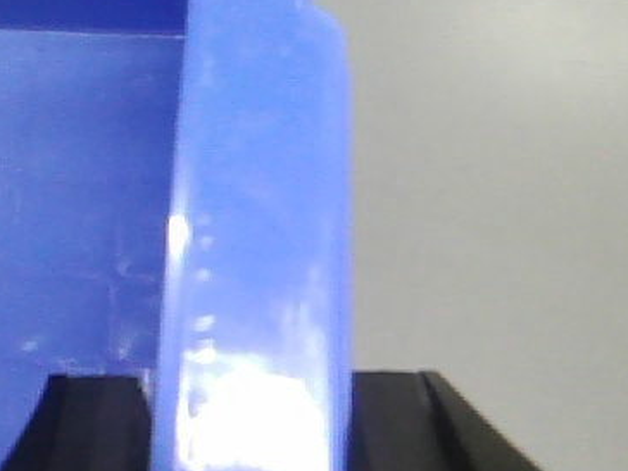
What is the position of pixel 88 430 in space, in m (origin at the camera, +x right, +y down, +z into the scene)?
(-0.025, 0.022, 0.095)

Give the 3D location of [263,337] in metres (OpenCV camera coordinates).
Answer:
(-0.006, 0.011, 0.095)

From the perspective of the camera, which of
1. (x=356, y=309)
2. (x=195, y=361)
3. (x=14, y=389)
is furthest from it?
(x=356, y=309)

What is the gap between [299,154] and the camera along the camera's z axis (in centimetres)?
10.4

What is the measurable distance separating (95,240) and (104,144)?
34 millimetres

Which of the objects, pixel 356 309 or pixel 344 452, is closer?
pixel 344 452

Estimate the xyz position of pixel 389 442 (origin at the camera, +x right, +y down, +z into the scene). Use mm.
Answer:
(8, 23, 98)

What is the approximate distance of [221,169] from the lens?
0.103 metres

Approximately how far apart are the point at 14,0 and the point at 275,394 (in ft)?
0.748

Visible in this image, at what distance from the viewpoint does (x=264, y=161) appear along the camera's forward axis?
10.4cm

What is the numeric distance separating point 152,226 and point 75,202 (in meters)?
0.028

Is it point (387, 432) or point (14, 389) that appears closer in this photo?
point (387, 432)

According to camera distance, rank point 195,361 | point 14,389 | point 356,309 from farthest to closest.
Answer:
point 356,309, point 14,389, point 195,361

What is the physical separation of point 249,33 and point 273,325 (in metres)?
0.040

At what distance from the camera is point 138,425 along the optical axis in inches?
3.82

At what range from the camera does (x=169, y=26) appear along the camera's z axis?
0.291 m

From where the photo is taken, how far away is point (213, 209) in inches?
3.99

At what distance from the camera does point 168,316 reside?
96 millimetres

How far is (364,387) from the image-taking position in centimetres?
10.6

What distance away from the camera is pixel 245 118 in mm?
105

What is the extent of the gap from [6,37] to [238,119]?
0.711 ft

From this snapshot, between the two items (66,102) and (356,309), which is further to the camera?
(356,309)

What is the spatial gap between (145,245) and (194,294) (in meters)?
0.183
